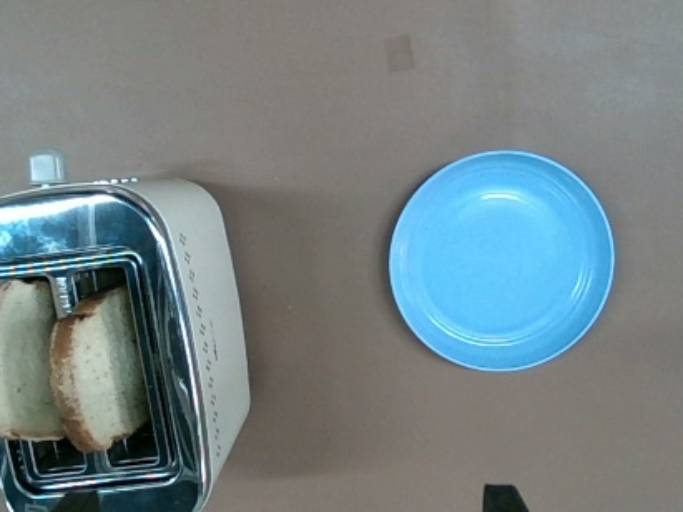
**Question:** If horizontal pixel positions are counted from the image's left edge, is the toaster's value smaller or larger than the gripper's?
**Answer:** smaller

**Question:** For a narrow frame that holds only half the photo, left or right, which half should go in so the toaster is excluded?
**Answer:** right

